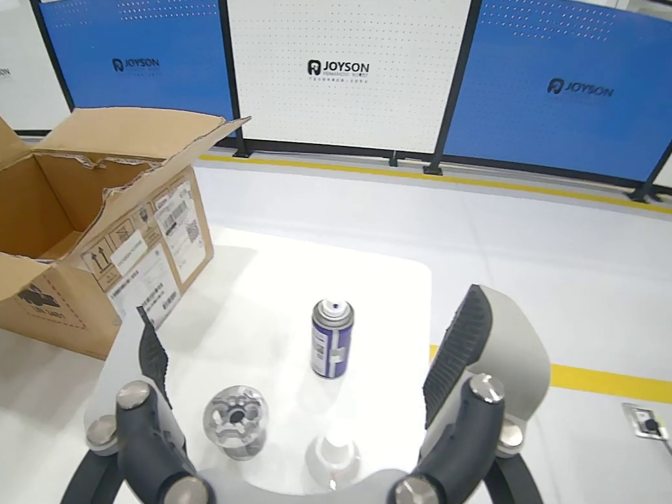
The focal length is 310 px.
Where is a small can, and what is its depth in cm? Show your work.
Position in the image: (333, 318)
Edge pixels: (311, 337), (350, 339)
Apparent size = √((350 − 311)² + (339 − 337)²) = 39 px
Real size ≈ 3.9 cm
Distance from the camera = focal length × real size ÷ apparent size = 310 × 3.9 ÷ 39 = 31.0 cm
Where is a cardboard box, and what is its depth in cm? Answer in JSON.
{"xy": [46, 240], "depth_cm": 51.7}
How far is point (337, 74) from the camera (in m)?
2.082
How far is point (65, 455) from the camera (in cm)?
29.2
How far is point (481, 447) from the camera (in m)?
0.066
